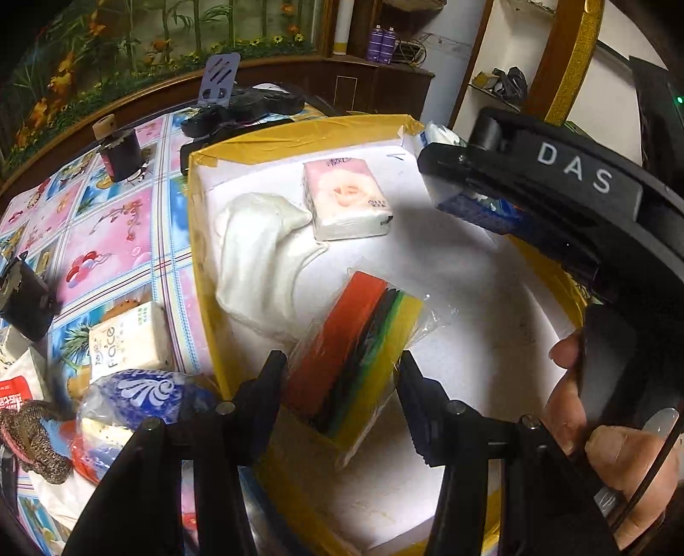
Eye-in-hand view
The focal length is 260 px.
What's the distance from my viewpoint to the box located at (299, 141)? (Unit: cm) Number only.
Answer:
22.5
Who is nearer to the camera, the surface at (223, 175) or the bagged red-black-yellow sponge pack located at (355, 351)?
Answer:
bagged red-black-yellow sponge pack located at (355, 351)
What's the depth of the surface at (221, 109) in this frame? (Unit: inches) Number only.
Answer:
11.1
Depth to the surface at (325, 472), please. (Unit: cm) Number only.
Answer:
11.7
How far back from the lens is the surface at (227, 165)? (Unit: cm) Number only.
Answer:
20.8
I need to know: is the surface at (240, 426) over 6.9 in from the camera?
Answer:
no
